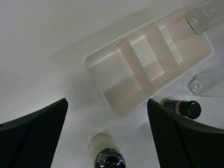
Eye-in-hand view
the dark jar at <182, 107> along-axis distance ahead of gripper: 3.1 inches
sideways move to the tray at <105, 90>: 0.5 inches to the left
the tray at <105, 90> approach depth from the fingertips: 5.2 inches
